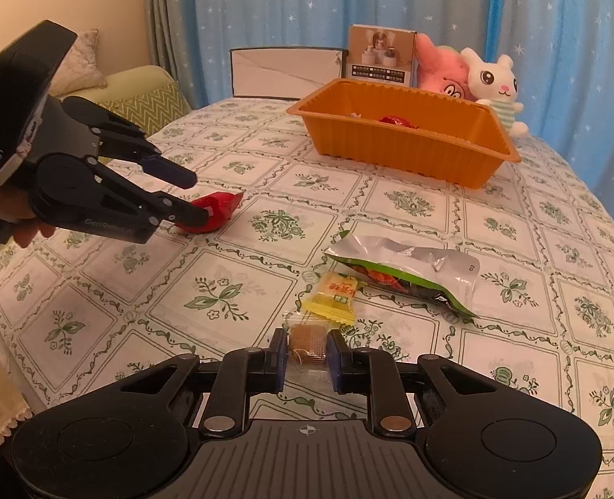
Point column 236, row 311 is at a depth of 18.9 cm.
As far as I can tell, point column 320, row 12 is 75.3 cm from the camera.
As far as I can tell, point column 250, row 342 is 17.2 cm from the camera.
distance from point column 250, row 342 to point column 320, row 12 is roughly 101.2 cm
Given point column 384, row 32 and point column 359, row 384, the farther one from the lens is point column 384, row 32.
Point column 315, row 463 and point column 236, row 311 sit about 15.2 cm from each other.
From the lens, point column 457, row 263 is about 19.5 cm away.
